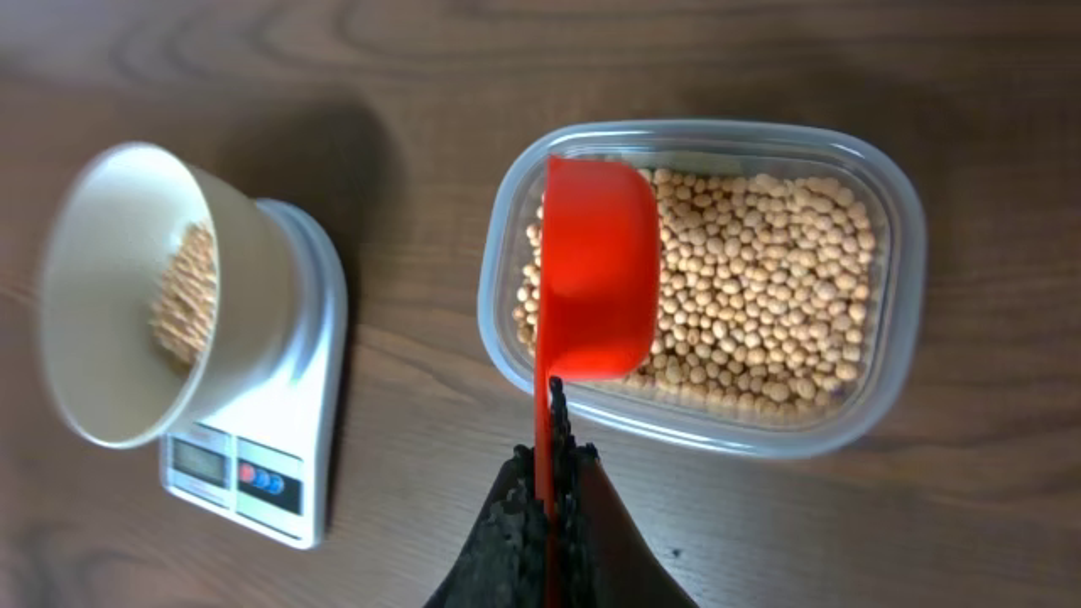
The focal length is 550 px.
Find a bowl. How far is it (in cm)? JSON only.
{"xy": [125, 397], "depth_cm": 33.6}
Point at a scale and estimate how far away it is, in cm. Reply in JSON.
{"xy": [245, 461], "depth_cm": 36.8}
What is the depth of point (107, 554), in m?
0.457
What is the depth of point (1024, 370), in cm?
21.6
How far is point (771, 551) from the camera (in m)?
0.249
